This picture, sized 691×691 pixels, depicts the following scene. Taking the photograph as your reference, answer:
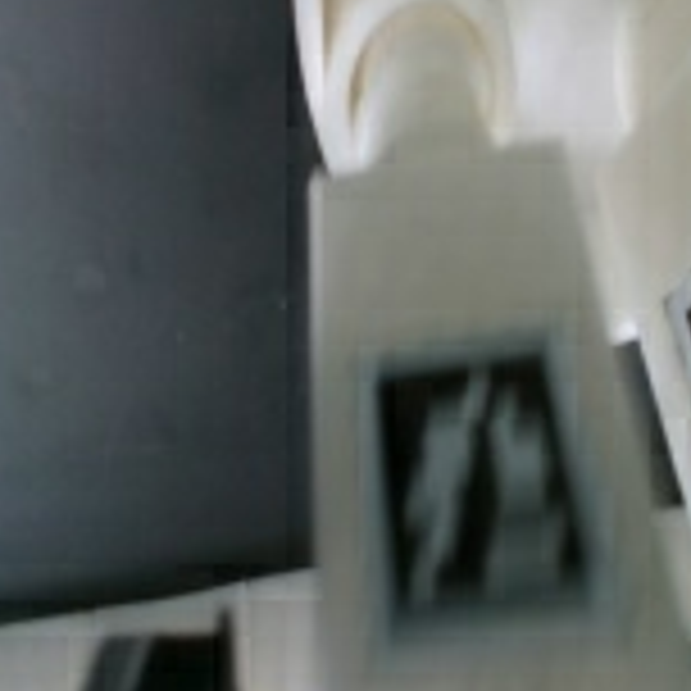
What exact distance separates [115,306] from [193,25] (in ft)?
0.180

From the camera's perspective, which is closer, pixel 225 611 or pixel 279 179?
pixel 279 179

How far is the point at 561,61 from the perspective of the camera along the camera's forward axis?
0.147 meters

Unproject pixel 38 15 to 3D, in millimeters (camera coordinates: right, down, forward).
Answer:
(-62, -38, 151)

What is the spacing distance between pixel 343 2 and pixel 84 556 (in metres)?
0.171

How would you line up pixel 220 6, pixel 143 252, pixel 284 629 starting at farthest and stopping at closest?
1. pixel 284 629
2. pixel 143 252
3. pixel 220 6

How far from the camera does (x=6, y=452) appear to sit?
21.2 centimetres

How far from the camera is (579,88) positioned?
0.150m

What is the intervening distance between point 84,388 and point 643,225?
0.146 m

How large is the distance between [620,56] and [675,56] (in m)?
0.021

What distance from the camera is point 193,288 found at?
7.26 inches

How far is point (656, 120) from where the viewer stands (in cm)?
12.2

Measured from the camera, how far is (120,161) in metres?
0.167

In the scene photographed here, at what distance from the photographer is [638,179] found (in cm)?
12.3

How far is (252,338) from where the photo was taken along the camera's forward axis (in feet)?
0.631

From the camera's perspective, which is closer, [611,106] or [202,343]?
[611,106]

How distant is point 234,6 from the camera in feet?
0.488

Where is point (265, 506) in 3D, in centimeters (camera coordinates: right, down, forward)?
(-2.4, 2.8, 22.5)

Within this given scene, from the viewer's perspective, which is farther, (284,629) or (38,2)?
(284,629)

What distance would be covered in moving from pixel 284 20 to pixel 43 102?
0.054m

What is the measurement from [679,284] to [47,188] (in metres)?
0.136

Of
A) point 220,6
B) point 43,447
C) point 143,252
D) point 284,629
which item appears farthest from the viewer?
point 284,629

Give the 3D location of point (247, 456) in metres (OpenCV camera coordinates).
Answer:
(-0.028, 0.018, 0.214)
